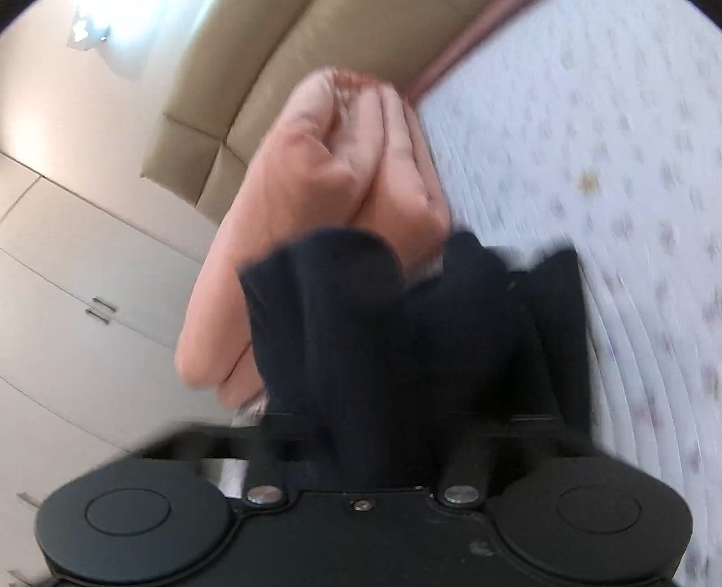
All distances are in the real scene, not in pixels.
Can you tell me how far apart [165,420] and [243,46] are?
1333 millimetres

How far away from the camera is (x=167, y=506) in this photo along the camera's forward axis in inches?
1.82

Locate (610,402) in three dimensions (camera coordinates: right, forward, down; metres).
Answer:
(0.115, 0.125, 0.042)

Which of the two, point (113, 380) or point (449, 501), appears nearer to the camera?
point (449, 501)

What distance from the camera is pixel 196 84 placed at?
0.678 meters

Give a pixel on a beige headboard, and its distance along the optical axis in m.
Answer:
(253, 68), 0.661 m

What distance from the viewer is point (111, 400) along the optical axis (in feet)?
3.297

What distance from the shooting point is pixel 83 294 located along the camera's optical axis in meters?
1.070

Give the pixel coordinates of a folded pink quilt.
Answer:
(343, 172)

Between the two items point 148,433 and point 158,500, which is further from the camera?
point 148,433

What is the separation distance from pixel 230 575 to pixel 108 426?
1395mm

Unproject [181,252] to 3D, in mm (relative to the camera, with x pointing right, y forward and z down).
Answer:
(-956, 1520, -316)

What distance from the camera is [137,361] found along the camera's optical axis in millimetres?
1158

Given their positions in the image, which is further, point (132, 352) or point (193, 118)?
point (132, 352)

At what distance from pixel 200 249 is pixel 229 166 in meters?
0.823

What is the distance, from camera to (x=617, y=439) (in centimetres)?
11.4

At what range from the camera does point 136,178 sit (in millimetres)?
1186

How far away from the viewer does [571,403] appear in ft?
0.420

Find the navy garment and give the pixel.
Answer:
[343,325]

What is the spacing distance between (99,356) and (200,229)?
77.1cm
